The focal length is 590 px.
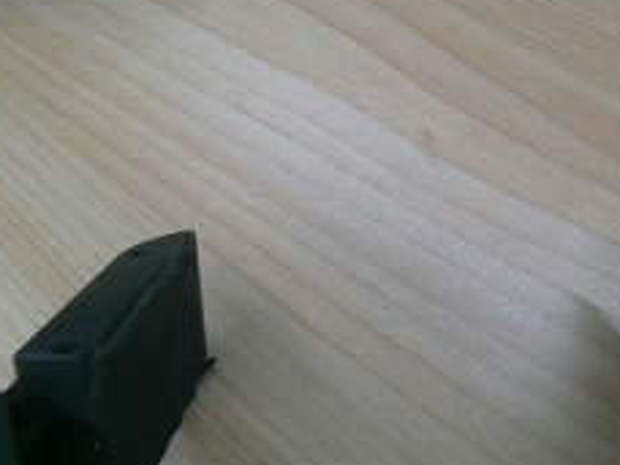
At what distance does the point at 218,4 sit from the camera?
0.487ft

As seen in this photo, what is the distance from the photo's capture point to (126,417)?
0.217 feet

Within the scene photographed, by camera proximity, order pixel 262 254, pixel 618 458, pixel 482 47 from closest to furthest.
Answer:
pixel 618 458, pixel 262 254, pixel 482 47

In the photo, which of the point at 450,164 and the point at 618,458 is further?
the point at 450,164

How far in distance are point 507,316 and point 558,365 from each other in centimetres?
1.2

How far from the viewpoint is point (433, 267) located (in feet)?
0.36

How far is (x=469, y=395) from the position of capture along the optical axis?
0.10m

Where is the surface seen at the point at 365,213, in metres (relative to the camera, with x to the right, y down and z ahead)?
(0.011, -0.004, 0.117)

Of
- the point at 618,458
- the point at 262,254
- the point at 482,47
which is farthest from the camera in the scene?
the point at 482,47

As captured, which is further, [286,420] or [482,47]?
[482,47]

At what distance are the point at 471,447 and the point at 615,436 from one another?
0.02 metres

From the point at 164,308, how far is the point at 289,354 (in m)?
0.03

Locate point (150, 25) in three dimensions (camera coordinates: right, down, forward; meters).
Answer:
(-0.038, -0.050, 0.147)

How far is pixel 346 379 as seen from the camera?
102 millimetres

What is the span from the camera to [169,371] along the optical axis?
79mm

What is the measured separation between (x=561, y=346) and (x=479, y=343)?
1.4cm

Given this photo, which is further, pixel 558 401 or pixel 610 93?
pixel 610 93

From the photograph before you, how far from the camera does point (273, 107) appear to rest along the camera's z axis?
13.2 cm

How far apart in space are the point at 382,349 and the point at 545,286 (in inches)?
1.29

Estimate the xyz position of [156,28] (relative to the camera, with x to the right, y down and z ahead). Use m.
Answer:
(-0.037, -0.049, 0.146)

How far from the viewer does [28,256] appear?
119mm

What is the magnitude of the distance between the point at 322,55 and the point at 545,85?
5.2 centimetres

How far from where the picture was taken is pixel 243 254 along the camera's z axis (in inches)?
4.54
